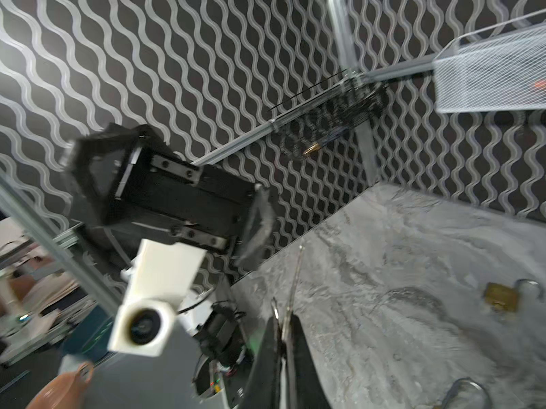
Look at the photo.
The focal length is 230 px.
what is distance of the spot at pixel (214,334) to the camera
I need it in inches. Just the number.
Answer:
19.6
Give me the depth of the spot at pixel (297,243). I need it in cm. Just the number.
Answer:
83.5
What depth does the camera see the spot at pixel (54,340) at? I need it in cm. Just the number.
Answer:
98.3
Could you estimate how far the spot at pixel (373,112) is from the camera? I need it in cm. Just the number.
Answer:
84.5
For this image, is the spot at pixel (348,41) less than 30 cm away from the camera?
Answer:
no
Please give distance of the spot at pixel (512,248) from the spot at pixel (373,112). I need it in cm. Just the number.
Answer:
56.8
